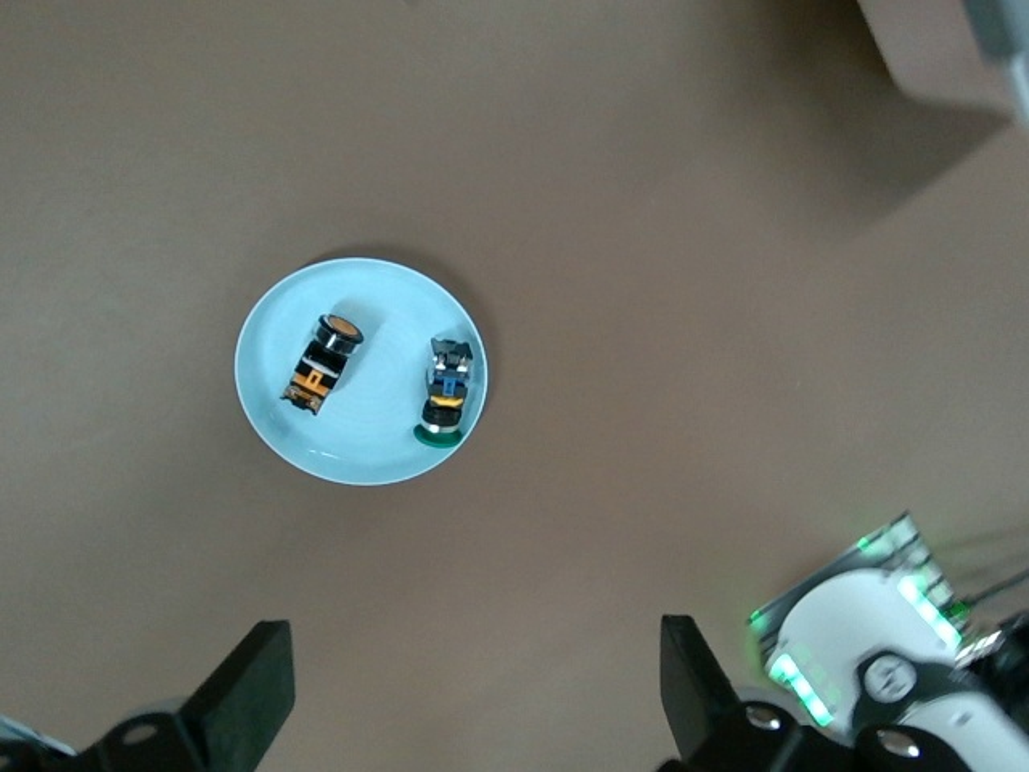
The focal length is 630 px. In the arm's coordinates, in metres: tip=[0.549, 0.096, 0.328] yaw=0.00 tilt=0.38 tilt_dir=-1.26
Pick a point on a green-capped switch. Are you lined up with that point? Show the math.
Green-capped switch: pixel (447, 388)
Where the gripper would land: (449, 285)
Offset right in the picture ≈ -0.006 m
Offset up in the picture ≈ -0.066 m
Picture right, in the arm's axes = (cos(yaw), sin(yaw)) = (cos(0.00), sin(0.00)) = (1.000, 0.000)
Picture up, in the arm's axes = (-sin(yaw), cos(yaw)) = (0.000, 1.000)
Move = offset right × picture right + offset up × picture up = -0.006 × (1.000, 0.000) + (-0.066) × (0.000, 1.000) = (-0.006, -0.066) m
New position = tip + move = (0.549, 0.096) + (-0.006, -0.066) = (0.543, 0.030) m
Length of the move = √((-0.006)² + (-0.066)²) = 0.066 m
Lined up (within 0.02 m)? 0.066 ≥ 0.02, so no
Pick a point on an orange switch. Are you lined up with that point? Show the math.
Orange switch: pixel (323, 359)
Where the gripper would land: (449, 285)
Offset right in the picture ≈ -0.091 m
Offset up in the picture ≈ -0.038 m
Picture right, in the arm's axes = (cos(yaw), sin(yaw)) = (cos(0.00), sin(0.00)) = (1.000, 0.000)
Picture up, in the arm's axes = (-sin(yaw), cos(yaw)) = (0.000, 1.000)
Move = offset right × picture right + offset up × picture up = -0.091 × (1.000, 0.000) + (-0.038) × (0.000, 1.000) = (-0.091, -0.038) m
New position = tip + move = (0.549, 0.096) + (-0.091, -0.038) = (0.458, 0.058) m
Length of the move = √((-0.091)² + (-0.038)²) = 0.099 m
Lined up (within 0.02 m)? 0.099 ≥ 0.02, so no
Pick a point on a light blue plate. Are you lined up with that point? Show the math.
Light blue plate: pixel (372, 449)
Where the gripper would land: (449, 285)
Offset right in the picture ≈ -0.071 m
Offset up in the picture ≈ -0.131 m
Picture right, in the arm's axes = (cos(yaw), sin(yaw)) = (cos(0.00), sin(0.00)) = (1.000, 0.000)
Picture up, in the arm's axes = (-sin(yaw), cos(yaw)) = (0.000, 1.000)
Move = offset right × picture right + offset up × picture up = -0.071 × (1.000, 0.000) + (-0.131) × (0.000, 1.000) = (-0.071, -0.131) m
New position = tip + move = (0.549, 0.096) + (-0.071, -0.131) = (0.478, -0.035) m
Length of the move = √((-0.071)² + (-0.131)²) = 0.149 m
Lined up (within 0.02 m)? 0.149 ≥ 0.02, so no
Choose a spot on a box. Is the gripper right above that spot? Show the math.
Box: pixel (965, 49)
Where the gripper would land: (449, 285)
Offset right in the picture ≈ 0.282 m
Offset up in the picture ≈ 0.147 m
Picture right, in the arm's axes = (cos(yaw), sin(yaw)) = (cos(0.00), sin(0.00)) = (1.000, 0.000)
Picture up, in the arm's axes = (-sin(yaw), cos(yaw)) = (0.000, 1.000)
Move = offset right × picture right + offset up × picture up = 0.282 × (1.000, 0.000) + 0.147 × (0.000, 1.000) = (0.282, 0.147) m
New position = tip + move = (0.549, 0.096) + (0.282, 0.147) = (0.831, 0.243) m
Length of the move = √(0.282² + 0.147²) = 0.318 m
Lined up (within 0.02 m)? 0.318 ≥ 0.02, so no
